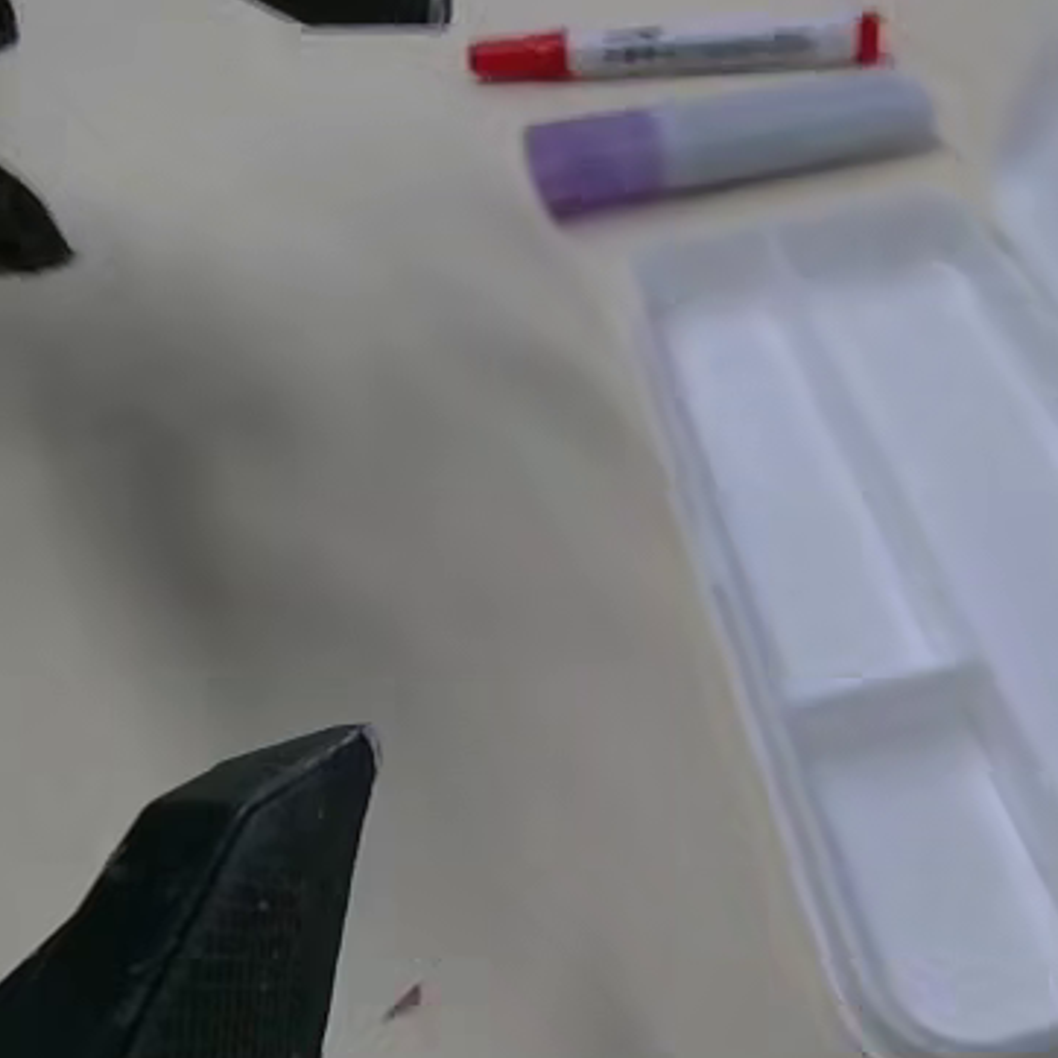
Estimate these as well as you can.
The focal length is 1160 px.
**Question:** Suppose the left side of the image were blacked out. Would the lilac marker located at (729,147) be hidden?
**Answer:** no

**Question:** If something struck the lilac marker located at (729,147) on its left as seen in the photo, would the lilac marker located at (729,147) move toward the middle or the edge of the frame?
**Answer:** the edge

